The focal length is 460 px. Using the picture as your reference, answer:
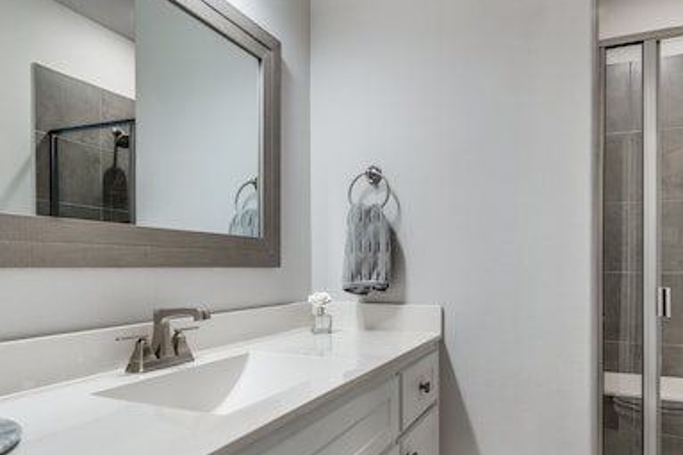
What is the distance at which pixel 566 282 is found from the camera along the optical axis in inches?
53.0

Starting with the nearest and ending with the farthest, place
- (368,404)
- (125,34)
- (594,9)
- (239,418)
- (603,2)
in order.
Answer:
1. (239,418)
2. (368,404)
3. (125,34)
4. (594,9)
5. (603,2)

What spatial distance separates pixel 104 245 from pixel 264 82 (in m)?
0.79

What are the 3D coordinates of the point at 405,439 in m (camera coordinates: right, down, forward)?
(0.18, 0.57, 1.17)

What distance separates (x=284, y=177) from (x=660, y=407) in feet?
4.98

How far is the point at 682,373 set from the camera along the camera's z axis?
1.48 meters

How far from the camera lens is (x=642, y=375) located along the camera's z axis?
1412 mm

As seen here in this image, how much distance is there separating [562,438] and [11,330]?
144cm

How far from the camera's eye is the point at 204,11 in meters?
1.38

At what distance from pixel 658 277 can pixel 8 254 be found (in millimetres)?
1755

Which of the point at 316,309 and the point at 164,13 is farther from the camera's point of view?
the point at 316,309

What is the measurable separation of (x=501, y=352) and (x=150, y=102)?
1.25m

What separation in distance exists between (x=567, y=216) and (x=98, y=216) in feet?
4.15

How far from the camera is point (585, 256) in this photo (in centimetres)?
133

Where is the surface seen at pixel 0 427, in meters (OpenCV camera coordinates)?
(-0.47, 0.28, 0.67)

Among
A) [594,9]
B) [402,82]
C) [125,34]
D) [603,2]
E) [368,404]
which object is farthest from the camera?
[603,2]

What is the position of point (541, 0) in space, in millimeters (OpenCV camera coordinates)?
(643, -711, 1464)

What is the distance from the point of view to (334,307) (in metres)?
1.69

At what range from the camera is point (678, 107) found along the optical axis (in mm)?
1531

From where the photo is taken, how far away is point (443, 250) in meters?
1.54

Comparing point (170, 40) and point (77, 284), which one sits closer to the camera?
point (77, 284)

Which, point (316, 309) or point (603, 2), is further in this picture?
point (603, 2)

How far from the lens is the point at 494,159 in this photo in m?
1.49
